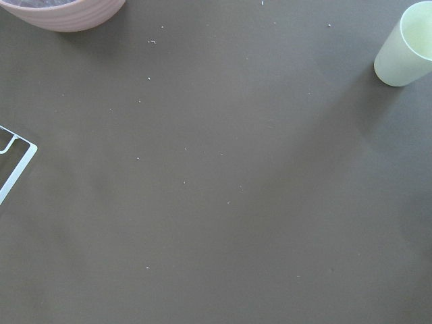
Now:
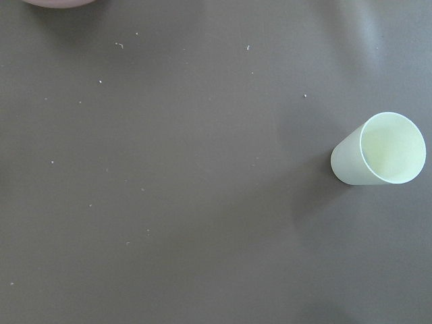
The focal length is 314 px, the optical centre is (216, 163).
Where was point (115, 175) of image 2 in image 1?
[194, 151]
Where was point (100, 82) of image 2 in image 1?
[148, 78]
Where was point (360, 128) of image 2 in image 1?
[397, 25]
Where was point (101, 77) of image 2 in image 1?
[148, 74]
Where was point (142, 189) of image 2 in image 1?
[221, 154]
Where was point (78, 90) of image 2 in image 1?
[134, 92]
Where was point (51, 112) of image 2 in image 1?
[119, 118]
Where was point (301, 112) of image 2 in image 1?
[331, 40]
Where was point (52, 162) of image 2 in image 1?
[137, 158]
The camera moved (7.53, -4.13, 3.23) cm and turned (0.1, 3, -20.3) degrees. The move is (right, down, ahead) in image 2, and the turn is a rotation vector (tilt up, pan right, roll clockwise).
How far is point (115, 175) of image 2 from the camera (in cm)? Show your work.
In image 1: (194, 151)
Lens distortion: small
Without the rotation = (194, 151) rotated by (-0.1, -3, 20.3) degrees = (183, 142)
Shift in x = 183 - 115 = 68 px
Pixels from centre = 183 - 216 = -33 px
Depth = (focal length × move right - pixels from centre × move ahead) / shift = (314 × 7.53 - (-33) × 3.23) / 68 = (2364.42 - (-106.59)) / 68 = 2471.01 / 68 = 36.3 cm
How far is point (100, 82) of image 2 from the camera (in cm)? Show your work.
In image 1: (148, 78)
Lens distortion: small
Without the rotation = (148, 78) rotated by (-0.1, -3, 20.3) degrees = (165, 56)
Shift in x = 165 - 100 = 65 px
Pixels from centre = 165 - 216 = -51 px
Depth = (focal length × move right - pixels from centre × move ahead) / shift = (314 × 7.53 - (-51) × 3.23) / 65 = (2364.42 - (-164.73)) / 65 = 2529.15 / 65 = 38.9 cm
